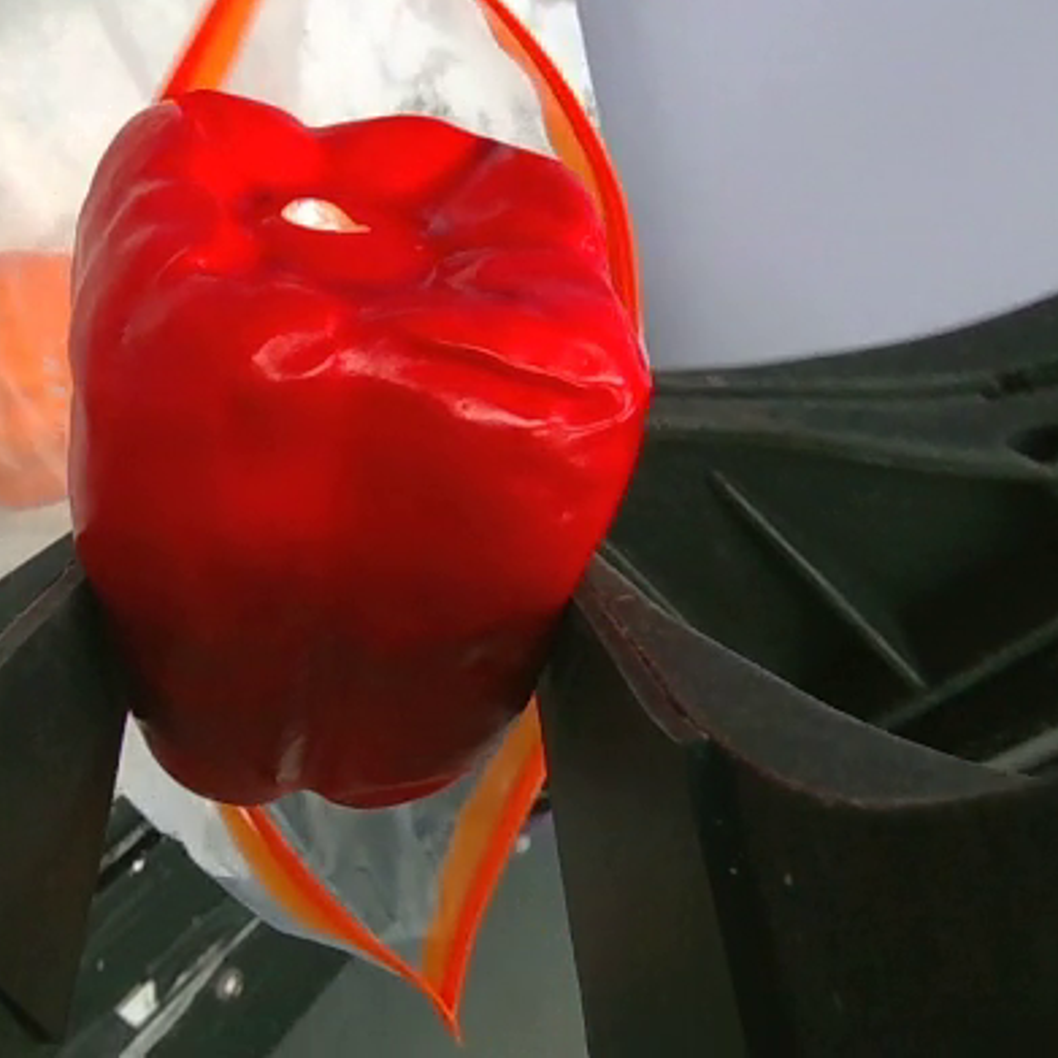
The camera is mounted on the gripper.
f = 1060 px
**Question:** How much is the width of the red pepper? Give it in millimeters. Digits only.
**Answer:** 57

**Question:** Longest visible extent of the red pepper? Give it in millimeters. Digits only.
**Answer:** 86

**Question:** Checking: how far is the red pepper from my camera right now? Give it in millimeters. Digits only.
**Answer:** 98

